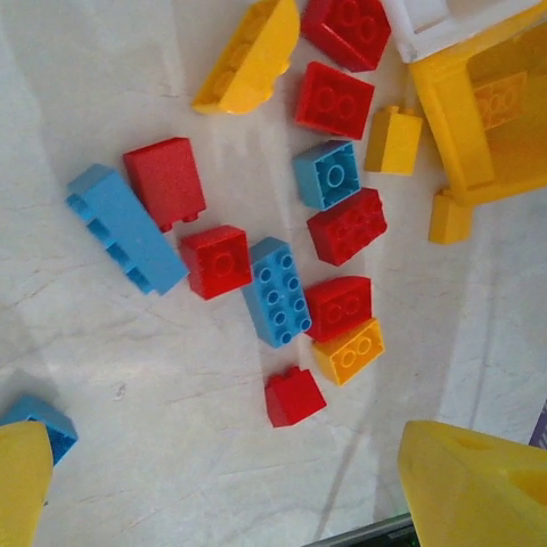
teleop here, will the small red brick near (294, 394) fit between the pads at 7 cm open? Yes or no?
Yes.

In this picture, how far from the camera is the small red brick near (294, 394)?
12.1 in.

